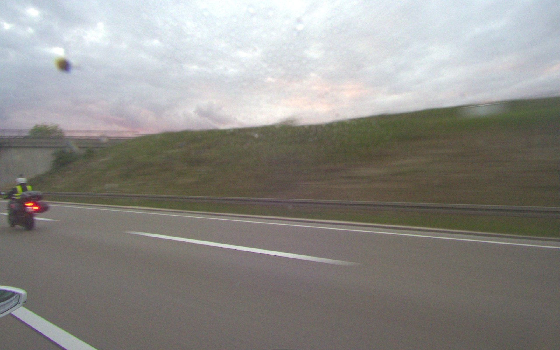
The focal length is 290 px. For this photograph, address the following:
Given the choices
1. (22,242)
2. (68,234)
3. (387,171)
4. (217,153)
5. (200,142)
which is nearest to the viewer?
(22,242)

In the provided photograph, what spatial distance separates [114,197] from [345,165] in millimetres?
16323

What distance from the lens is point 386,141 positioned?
17319mm

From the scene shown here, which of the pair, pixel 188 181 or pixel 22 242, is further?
pixel 188 181

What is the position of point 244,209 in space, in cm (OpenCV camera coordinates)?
(-188, 147, 1494)

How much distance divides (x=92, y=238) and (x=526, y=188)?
15.2 meters

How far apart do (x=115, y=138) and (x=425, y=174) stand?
44.7 metres

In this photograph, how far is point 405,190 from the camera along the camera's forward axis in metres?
13.3

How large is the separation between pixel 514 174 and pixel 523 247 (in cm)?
719

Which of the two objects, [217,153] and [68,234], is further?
[217,153]

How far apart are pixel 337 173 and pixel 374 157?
7.75ft

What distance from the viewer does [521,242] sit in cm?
700

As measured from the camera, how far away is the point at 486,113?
19256mm

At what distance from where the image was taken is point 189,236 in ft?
25.7

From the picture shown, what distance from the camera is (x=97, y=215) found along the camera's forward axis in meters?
12.9

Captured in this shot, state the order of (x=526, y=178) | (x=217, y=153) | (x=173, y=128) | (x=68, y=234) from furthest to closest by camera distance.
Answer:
1. (x=173, y=128)
2. (x=217, y=153)
3. (x=526, y=178)
4. (x=68, y=234)

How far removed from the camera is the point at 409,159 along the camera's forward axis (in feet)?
50.5

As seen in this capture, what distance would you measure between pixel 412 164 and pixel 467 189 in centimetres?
306

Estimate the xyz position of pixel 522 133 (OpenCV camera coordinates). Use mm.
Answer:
(12090, -2249, 14271)

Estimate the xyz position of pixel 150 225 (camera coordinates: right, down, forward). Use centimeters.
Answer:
(-446, 149, 983)

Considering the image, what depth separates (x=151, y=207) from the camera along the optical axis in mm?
16262

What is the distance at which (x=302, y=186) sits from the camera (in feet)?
53.2
